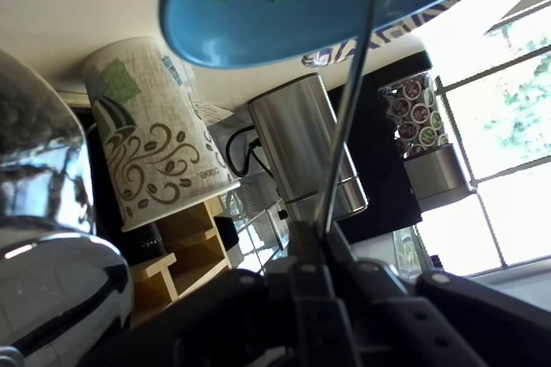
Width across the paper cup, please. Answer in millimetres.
67 millimetres
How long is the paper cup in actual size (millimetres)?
113 millimetres
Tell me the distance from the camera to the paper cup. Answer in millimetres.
271 millimetres
